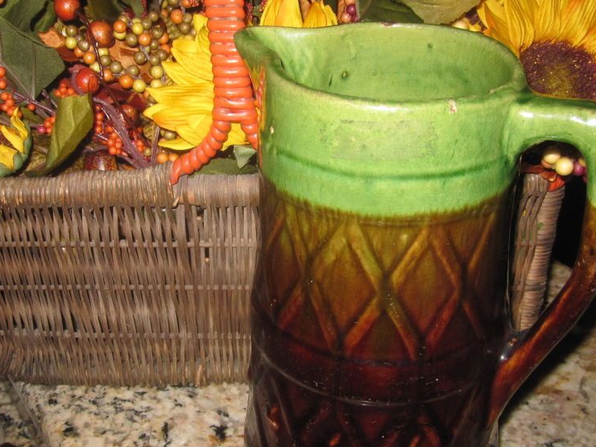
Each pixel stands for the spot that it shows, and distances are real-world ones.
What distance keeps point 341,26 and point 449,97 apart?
97mm

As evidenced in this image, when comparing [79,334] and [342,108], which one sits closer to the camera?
[342,108]

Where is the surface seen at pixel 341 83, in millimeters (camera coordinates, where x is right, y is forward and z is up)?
(22, 367, 74)

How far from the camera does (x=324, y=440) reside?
1.18ft

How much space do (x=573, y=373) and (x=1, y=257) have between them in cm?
46

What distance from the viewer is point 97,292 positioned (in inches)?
20.3

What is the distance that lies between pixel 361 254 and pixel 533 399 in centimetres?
31

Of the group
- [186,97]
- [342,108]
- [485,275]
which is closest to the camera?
[342,108]

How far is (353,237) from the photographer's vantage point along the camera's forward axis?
0.31 m

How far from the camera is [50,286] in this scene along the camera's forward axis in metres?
0.52

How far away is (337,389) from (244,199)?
17 centimetres

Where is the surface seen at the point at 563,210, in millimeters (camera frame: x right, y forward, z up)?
(620, 1682, 29)

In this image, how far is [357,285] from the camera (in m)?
0.32

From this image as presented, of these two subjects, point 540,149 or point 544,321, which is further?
point 540,149

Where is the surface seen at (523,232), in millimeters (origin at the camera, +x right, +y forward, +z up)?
(154, 488, -6)

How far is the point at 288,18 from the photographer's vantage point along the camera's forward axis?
425 millimetres

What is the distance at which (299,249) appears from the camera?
0.33 metres

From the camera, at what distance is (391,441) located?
35 cm

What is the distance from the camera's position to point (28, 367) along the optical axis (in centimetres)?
54

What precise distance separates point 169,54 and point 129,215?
13 cm

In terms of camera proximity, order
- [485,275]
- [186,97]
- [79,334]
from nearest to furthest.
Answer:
[485,275] < [186,97] < [79,334]

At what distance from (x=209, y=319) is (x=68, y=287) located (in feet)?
0.37

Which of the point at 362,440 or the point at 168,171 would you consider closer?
the point at 362,440
